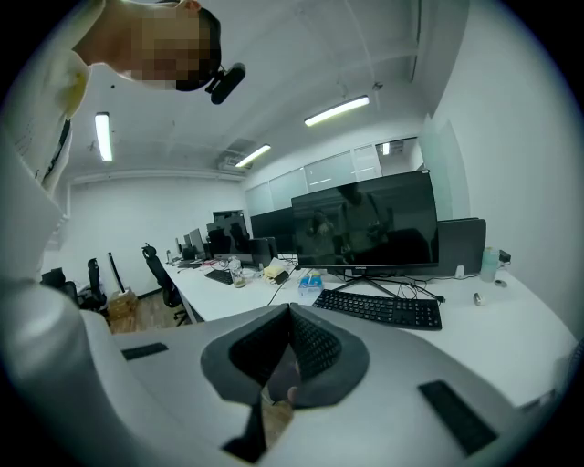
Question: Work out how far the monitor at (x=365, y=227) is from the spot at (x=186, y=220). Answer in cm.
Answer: 406.3

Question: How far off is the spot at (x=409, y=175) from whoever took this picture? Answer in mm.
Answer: 396

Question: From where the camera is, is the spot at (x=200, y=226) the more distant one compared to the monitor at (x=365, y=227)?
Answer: yes

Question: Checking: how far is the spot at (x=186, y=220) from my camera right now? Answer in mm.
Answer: 3135

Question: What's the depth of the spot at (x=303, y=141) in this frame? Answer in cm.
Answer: 302.8

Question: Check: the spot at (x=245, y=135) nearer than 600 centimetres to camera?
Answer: yes

